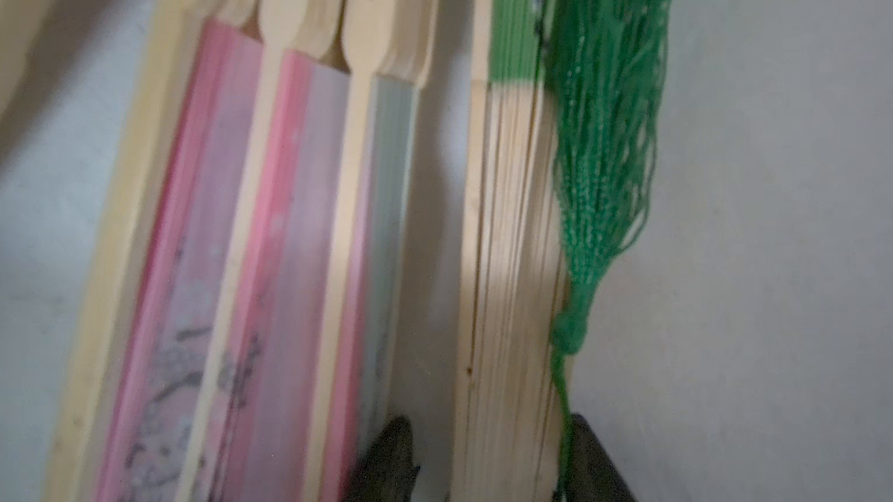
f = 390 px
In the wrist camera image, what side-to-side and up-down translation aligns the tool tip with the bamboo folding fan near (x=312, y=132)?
left: 3.6 cm, up: 6.7 cm
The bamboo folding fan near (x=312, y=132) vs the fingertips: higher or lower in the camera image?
higher
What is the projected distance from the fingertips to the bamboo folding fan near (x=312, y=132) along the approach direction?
1.3 cm
